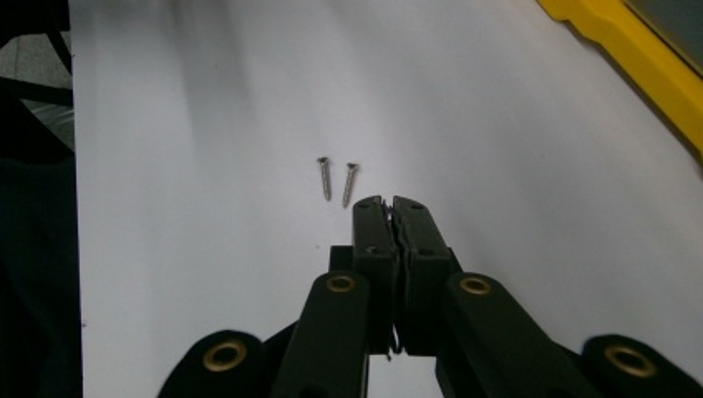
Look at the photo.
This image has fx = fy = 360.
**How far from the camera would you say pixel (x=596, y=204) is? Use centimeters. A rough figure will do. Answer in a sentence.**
The camera sees pixel (x=596, y=204) at a depth of 18 centimeters.

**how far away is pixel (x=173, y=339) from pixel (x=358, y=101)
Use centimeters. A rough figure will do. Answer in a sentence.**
Pixel (x=358, y=101) and pixel (x=173, y=339) sit about 17 centimeters from each other.

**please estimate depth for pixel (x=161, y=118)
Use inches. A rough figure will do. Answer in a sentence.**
The z-distance from the camera to pixel (x=161, y=118) is 9 inches.

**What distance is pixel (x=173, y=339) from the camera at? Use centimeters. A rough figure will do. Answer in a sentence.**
In this image, the depth of pixel (x=173, y=339) is roughly 18 centimeters.

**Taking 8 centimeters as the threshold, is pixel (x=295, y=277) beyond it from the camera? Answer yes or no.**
Yes

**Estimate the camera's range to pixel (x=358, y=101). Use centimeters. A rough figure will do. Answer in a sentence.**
Along the camera's viewing axis, pixel (x=358, y=101) is 22 centimeters out.

